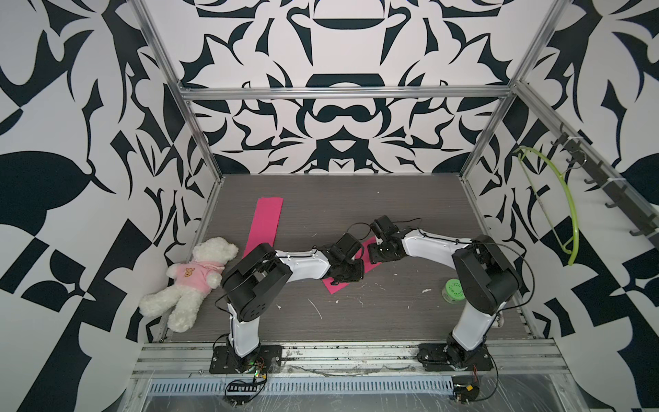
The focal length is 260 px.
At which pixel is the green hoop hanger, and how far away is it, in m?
(519, 151), 0.909 m
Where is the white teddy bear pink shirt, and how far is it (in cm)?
(193, 279), 83.1 cm
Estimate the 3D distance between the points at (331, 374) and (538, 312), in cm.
69.7
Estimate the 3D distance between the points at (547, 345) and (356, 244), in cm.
67.2
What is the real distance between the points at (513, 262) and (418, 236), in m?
0.56
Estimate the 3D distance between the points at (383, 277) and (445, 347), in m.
0.27
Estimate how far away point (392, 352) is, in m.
0.77
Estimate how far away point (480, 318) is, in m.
0.55
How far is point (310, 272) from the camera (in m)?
0.61
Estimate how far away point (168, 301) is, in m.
0.79
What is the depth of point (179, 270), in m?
0.86
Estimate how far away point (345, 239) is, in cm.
75.1
